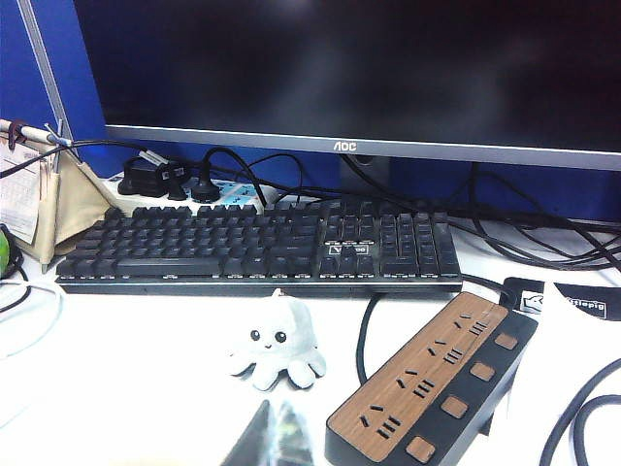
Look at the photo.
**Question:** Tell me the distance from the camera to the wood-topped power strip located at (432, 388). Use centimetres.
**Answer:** roughly 30.9 centimetres

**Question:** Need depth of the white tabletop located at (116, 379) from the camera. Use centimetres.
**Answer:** roughly 37.9 centimetres

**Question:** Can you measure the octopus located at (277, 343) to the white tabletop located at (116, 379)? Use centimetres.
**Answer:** roughly 14.8 centimetres

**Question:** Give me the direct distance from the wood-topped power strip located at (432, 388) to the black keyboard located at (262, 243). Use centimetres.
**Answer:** roughly 24.8 centimetres

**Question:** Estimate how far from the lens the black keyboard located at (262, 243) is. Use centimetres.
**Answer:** roughly 48.8 centimetres

